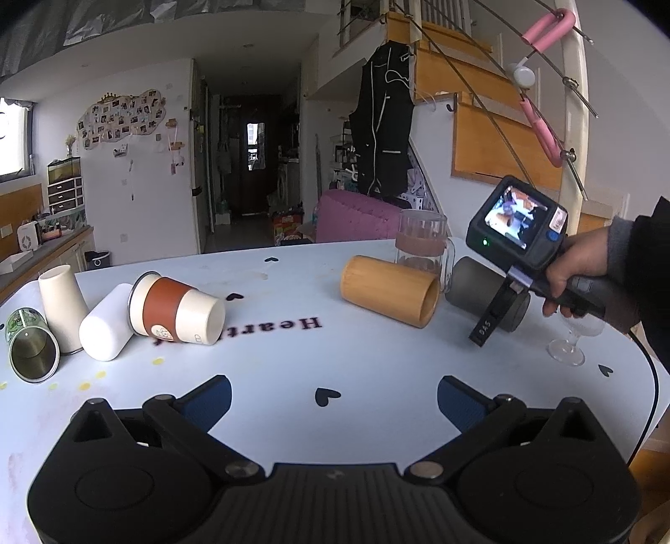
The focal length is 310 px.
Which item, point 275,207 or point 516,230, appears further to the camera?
point 275,207

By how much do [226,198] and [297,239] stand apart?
1.973 m

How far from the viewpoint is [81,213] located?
201.8 cm

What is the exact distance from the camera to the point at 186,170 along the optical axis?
2.320 m

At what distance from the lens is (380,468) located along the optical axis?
0.061 metres

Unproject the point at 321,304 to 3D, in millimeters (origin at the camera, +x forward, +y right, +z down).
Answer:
(442, -19, -1)

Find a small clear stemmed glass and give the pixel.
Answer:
(569, 342)

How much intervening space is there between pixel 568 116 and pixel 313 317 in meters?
0.638

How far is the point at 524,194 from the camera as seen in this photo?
22.5cm

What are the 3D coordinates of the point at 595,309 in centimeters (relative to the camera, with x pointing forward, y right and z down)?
(20.4, 22.9, 0.4)

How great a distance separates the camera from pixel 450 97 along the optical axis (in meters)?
0.694

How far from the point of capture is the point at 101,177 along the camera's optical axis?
6.689 ft

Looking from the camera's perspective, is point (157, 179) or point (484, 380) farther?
point (157, 179)

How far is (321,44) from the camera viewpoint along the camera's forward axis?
5.395 feet

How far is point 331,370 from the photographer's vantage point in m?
0.315

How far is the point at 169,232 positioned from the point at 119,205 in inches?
22.61

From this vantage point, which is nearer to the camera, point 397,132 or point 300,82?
point 397,132

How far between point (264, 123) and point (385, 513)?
4693 millimetres
